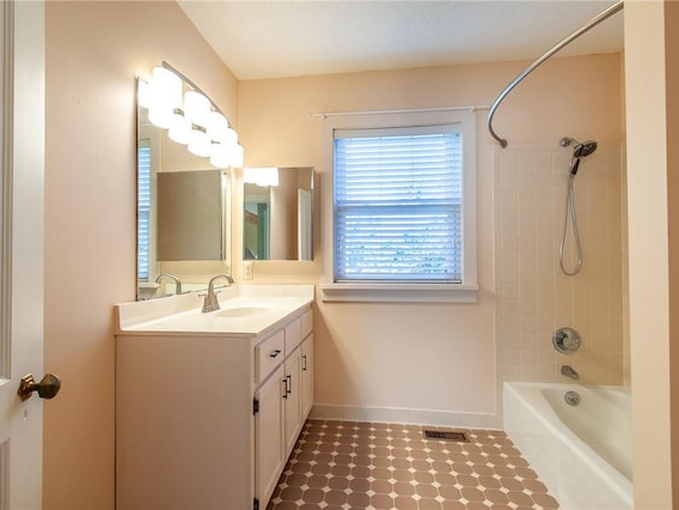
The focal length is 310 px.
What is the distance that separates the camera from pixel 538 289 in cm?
207

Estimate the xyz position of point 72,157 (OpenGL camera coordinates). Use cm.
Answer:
(-90, 33, -100)

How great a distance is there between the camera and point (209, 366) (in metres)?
1.17

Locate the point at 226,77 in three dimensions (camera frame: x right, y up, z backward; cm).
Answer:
(-79, 123, -210)

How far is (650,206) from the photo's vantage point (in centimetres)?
58

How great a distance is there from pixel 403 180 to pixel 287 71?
1.14m

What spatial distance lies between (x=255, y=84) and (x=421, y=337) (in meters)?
2.20

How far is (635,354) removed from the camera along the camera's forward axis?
0.64m

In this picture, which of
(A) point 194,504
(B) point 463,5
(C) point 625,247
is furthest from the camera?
(C) point 625,247

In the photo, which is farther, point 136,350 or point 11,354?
point 136,350

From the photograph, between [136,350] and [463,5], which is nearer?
[136,350]

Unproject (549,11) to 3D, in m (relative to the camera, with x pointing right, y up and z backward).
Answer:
(1.13, 1.32, -1.70)

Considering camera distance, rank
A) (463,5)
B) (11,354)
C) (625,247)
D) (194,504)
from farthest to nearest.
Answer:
(625,247)
(463,5)
(194,504)
(11,354)

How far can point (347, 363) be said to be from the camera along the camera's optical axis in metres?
2.19

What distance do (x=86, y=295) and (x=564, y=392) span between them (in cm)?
260

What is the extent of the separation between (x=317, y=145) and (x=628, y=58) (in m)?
1.80

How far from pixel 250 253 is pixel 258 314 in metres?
0.63

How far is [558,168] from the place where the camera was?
2.06m

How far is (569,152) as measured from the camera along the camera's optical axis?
6.73 feet

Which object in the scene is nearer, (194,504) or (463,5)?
(194,504)

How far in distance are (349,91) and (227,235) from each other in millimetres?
1351

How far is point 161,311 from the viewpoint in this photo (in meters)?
1.41

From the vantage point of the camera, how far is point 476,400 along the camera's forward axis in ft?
6.90
